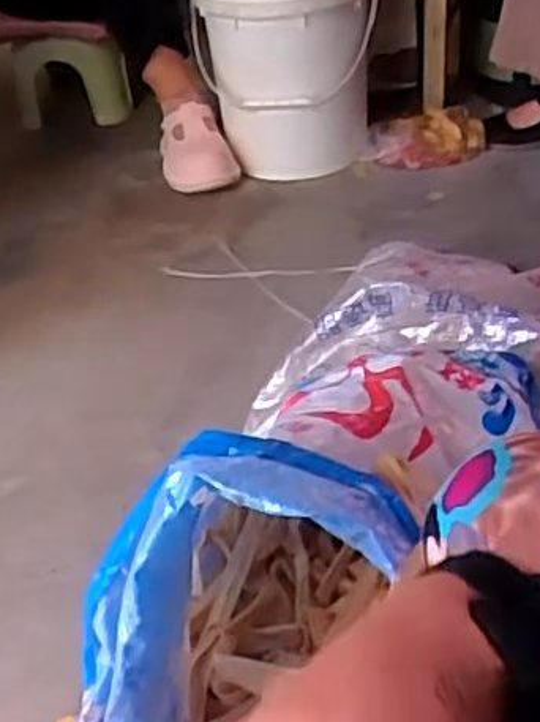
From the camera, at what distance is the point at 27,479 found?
107.4 centimetres

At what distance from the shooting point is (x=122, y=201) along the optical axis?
64.28 inches

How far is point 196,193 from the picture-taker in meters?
1.578

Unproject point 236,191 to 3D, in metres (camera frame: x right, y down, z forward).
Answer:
(-0.058, -0.287, 1.571)

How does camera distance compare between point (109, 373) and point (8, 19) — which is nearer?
point (109, 373)

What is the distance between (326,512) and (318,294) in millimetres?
818

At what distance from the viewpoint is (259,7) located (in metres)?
1.416

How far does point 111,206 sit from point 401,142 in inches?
20.46

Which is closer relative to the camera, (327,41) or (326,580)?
(326,580)

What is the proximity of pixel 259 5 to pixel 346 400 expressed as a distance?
0.911 meters

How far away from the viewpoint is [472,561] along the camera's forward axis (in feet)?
1.168

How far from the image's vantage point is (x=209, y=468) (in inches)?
21.93

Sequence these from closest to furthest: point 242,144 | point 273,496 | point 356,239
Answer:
point 273,496 < point 356,239 < point 242,144

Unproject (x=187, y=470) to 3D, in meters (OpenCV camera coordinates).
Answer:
(-0.050, 0.065, 0.567)

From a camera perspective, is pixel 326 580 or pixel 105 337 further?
pixel 105 337

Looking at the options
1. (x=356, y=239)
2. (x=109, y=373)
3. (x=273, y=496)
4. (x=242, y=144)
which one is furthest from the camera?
(x=242, y=144)

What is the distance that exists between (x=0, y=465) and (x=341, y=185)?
779 millimetres

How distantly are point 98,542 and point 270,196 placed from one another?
2.504 feet

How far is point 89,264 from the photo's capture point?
1470 mm

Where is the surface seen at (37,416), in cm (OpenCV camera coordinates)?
(-28.8, 6.8, 114.8)

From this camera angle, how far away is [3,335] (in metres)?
1.312

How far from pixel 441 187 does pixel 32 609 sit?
3.162ft

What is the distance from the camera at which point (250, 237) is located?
147.8 cm
